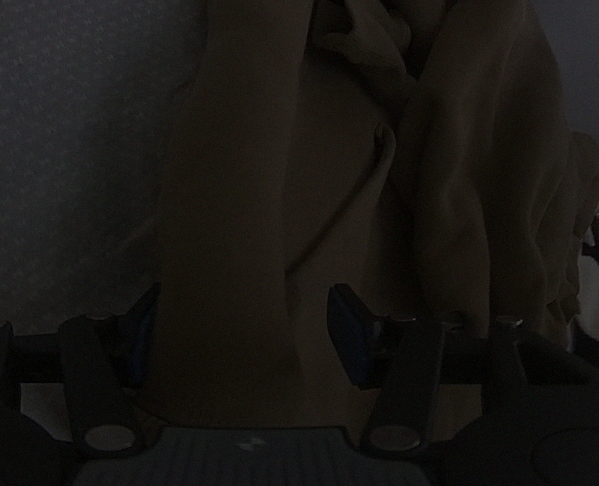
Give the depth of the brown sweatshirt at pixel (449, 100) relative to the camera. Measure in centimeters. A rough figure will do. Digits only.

28

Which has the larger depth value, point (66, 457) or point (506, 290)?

point (506, 290)

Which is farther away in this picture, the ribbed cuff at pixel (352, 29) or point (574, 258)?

point (574, 258)

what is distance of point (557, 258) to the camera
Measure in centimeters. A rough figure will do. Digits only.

36

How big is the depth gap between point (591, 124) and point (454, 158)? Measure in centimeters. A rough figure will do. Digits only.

201

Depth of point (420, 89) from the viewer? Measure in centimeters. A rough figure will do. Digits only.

28

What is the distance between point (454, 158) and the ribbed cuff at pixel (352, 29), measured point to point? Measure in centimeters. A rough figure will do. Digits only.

10

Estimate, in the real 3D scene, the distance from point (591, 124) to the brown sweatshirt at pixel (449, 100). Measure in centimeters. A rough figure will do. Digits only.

259

